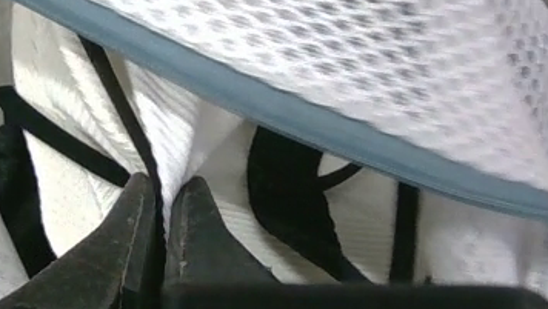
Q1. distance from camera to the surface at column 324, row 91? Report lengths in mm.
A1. about 124mm

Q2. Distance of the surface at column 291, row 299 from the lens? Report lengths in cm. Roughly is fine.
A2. about 3cm

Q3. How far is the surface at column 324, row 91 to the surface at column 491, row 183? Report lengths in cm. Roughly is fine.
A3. about 4cm

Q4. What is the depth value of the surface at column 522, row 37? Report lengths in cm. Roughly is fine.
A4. about 15cm

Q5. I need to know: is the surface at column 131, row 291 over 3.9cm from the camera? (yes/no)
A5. yes

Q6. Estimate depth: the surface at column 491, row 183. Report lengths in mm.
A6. about 131mm

